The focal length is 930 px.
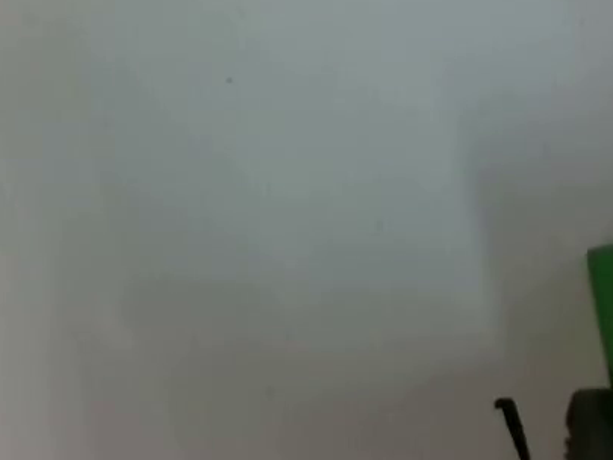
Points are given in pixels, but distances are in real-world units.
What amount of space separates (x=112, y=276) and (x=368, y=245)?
0.038m

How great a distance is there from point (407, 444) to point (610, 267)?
0.128ft

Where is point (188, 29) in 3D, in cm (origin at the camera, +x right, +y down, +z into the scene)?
(-1.8, -3.1, 14.0)

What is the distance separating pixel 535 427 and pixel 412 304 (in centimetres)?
2.6

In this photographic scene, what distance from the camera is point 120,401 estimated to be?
0.434 feet

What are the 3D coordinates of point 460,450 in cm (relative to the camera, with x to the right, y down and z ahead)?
(2.3, 3.2, 14.0)

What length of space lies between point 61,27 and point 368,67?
4.7cm

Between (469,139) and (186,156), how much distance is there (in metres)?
0.044

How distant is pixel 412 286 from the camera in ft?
0.464

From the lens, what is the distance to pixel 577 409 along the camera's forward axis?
118 mm

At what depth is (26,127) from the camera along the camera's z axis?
0.440 ft

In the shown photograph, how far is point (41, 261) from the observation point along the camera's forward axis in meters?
0.133

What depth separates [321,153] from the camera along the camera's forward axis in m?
0.141

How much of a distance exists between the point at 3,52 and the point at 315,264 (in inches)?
2.19

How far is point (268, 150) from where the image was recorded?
14.0cm

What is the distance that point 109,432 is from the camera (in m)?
0.132

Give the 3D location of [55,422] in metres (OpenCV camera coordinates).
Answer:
(-0.035, 0.027, 0.131)

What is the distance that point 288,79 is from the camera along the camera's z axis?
0.141m
